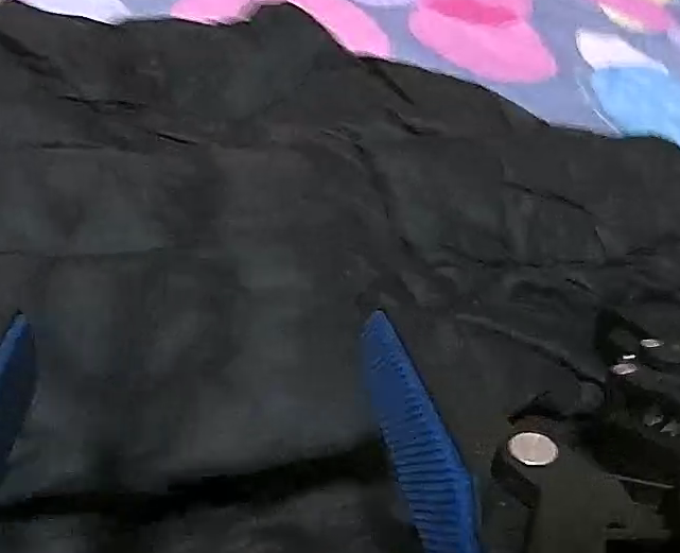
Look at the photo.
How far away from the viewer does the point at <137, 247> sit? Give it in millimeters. Depth: 216 mm.
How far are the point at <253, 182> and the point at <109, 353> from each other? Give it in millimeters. The distance is about 93 mm.
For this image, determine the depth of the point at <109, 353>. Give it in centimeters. It's about 18.6 cm away.
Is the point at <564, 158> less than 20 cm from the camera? no
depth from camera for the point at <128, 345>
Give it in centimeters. Maybe 19.0 cm.
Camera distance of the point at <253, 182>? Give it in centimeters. 24.8 cm, roughly.
